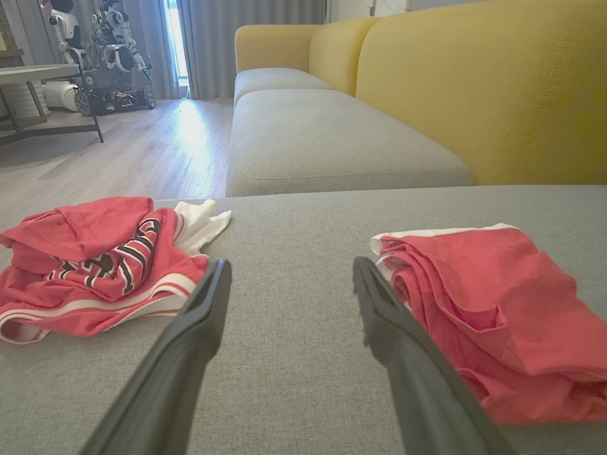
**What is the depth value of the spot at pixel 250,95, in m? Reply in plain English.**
The z-distance from the camera to the spot at pixel 250,95 is 1.408 m.

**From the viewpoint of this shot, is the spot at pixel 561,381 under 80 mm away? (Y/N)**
N

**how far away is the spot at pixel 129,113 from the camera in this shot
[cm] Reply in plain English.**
Relative to the camera, the spot at pixel 129,113 sits at a depth of 277.5 cm.

